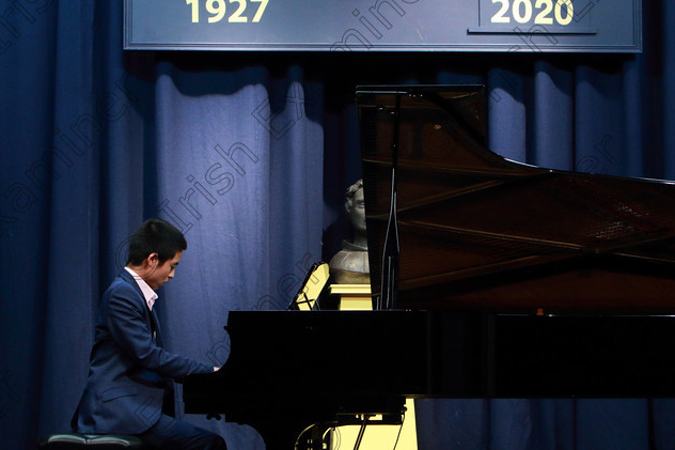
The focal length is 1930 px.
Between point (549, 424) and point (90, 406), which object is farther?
point (549, 424)

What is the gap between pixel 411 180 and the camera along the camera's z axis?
18.2 feet

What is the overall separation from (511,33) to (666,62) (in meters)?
0.80

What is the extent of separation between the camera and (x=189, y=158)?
8.85 meters

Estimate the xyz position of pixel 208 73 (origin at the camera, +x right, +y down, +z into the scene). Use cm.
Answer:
(-60, -71, 901)

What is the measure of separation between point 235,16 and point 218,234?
3.27 ft

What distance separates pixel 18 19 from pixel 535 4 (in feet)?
7.85

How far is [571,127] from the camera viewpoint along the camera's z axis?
9090 mm

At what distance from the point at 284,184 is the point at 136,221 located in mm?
713

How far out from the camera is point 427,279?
560 cm

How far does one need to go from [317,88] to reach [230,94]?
0.45 metres

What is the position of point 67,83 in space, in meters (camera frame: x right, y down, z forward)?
(-1.22, -0.64, 8.73)

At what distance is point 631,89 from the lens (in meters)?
9.01

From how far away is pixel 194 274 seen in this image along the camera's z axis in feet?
28.7

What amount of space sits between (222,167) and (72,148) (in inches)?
27.2

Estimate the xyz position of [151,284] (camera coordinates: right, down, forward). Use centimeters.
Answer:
(-65, 21, 676)

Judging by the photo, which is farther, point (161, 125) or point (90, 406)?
point (161, 125)

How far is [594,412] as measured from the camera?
868 cm

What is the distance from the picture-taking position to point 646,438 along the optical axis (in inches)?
342

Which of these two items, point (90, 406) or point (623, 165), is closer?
point (90, 406)

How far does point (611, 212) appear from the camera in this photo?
5.66m
